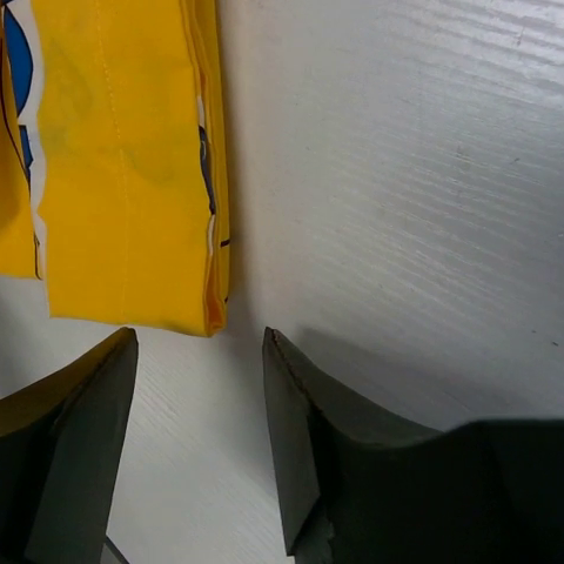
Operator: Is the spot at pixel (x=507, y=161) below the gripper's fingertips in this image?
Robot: no
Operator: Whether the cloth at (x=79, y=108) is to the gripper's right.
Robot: no
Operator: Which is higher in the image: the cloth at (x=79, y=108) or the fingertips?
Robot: the cloth at (x=79, y=108)
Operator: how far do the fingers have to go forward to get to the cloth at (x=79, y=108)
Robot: 0.083 m
